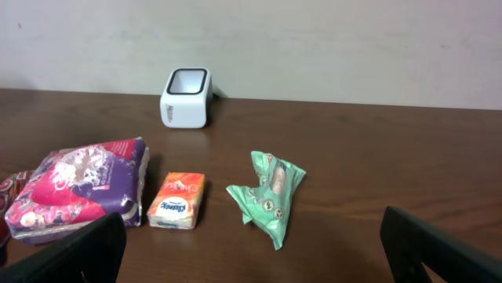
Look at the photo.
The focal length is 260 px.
The estimated distance from the teal packet at 263,201 to the orange packet at 173,211 is 10.1 cm.
The width across the orange packet at 173,211 works out to 5.1 cm.
The distance between the lens and the teal packet at 263,201 is 27.7 cm.
Looking through the camera, the orange packet at 173,211 is about 28.2 cm away.
